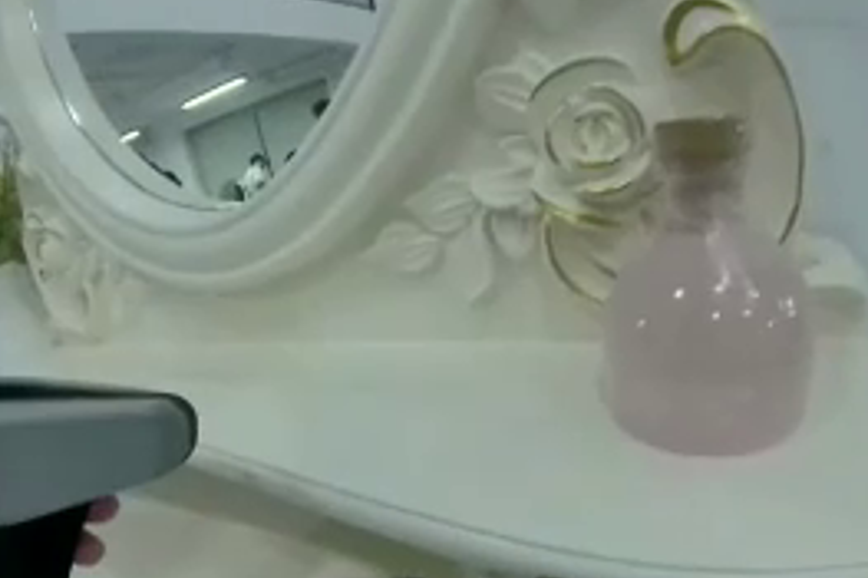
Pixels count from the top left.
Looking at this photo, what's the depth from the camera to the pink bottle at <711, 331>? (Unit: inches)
5.7 in
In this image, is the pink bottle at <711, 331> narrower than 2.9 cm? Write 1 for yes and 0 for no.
0
